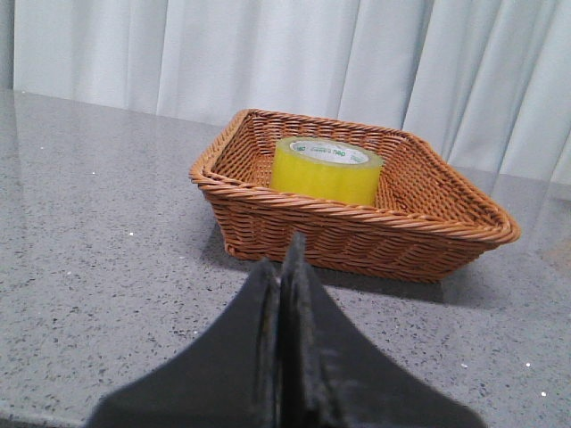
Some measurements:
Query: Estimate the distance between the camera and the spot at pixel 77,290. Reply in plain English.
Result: Roughly 0.272m from the viewpoint.
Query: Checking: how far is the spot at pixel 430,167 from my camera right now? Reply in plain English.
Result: Estimated at 0.482m.
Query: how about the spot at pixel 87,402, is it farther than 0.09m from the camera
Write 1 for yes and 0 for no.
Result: 1
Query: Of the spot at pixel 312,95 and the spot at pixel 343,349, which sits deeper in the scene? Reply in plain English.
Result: My answer is the spot at pixel 312,95.
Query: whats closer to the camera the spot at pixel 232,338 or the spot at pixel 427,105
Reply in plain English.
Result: The spot at pixel 232,338 is closer.
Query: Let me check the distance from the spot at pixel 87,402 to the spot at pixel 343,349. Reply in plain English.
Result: ~0.170m
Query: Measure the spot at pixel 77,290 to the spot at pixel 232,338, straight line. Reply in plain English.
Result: That's roughly 0.230m.
